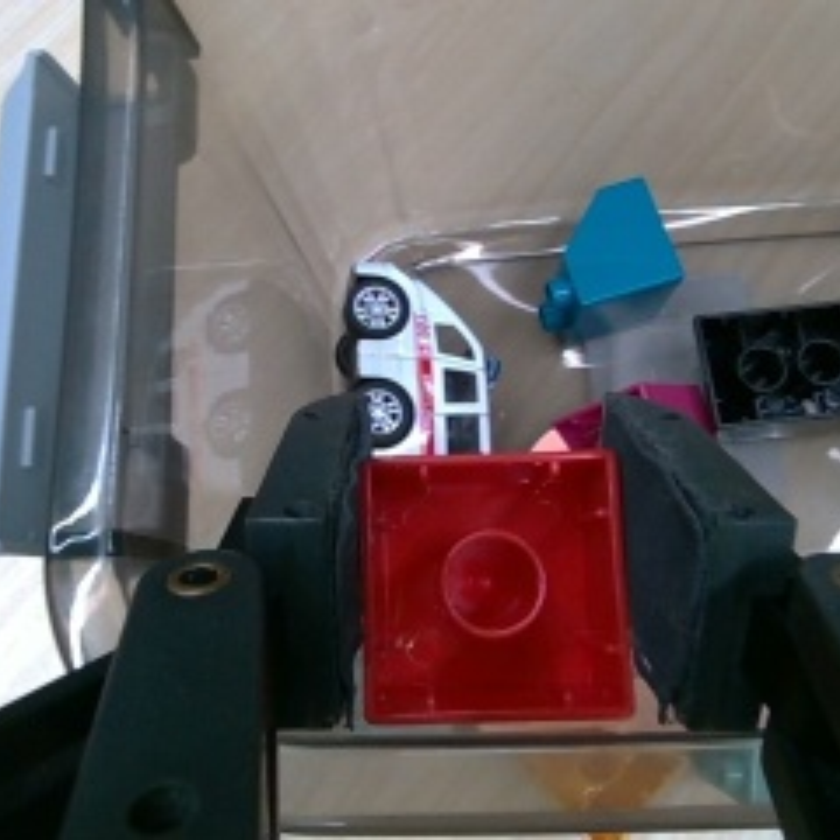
- If you average the pixel positions of the red brick at pixel (491, 586) and the black brick at pixel (796, 365), is the result to the right or left of the red brick at pixel (491, 586)?
- Right
- Of right or left, which half of the picture contains the black brick at pixel (796, 365)?
- Right
- Someone behind the camera has a finger on the blue block at pixel (621, 253). Should I tell them to slide it right or left to reach the red brick at pixel (491, 586)?
- Left
- Which way should the gripper drift, right or left, to steer clear of the blue block at pixel (621, 253)?
- Left
- Moving straight at a fixed speed, which of the blue block at pixel (621, 253) or the red brick at pixel (491, 586) would take the camera more seconds to touch?
- The blue block
